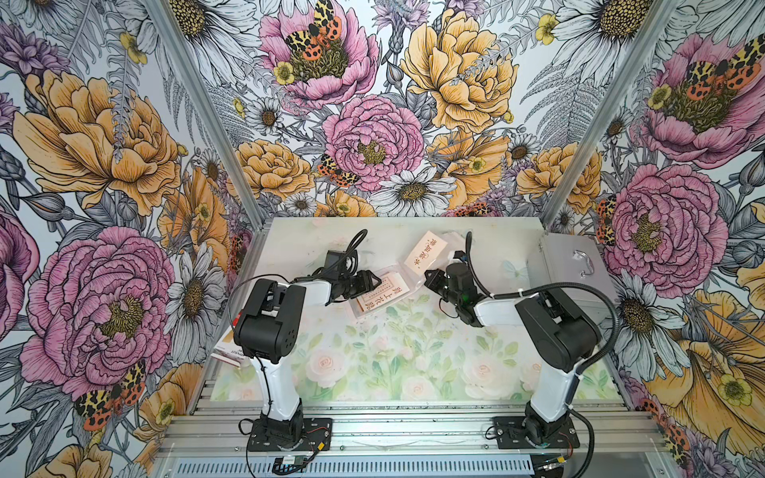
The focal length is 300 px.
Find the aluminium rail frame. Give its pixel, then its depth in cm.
(448, 436), 76.7 cm
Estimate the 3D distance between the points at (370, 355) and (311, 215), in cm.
64.9
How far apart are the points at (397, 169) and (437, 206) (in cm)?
25.2
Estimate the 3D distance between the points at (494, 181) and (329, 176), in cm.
61.8
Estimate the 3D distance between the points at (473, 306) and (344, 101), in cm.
70.1
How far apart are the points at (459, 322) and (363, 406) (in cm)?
37.4
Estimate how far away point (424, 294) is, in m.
1.02
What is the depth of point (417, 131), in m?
0.99
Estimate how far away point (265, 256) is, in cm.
114.0
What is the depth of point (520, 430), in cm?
75.4
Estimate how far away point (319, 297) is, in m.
0.71
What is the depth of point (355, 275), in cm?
91.0
